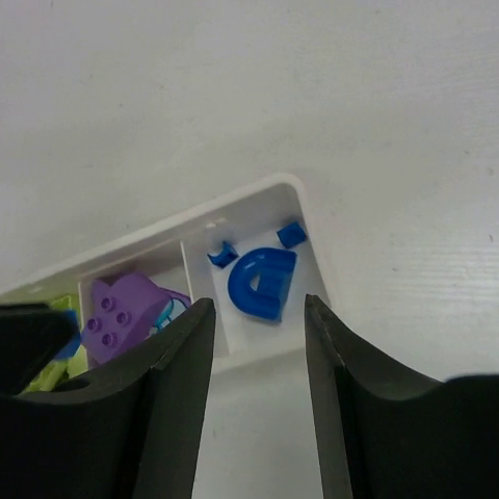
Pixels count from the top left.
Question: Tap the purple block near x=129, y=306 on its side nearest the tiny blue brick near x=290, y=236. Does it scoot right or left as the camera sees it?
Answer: Left

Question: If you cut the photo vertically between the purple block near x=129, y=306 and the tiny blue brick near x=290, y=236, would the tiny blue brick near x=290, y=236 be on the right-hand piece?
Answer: Yes

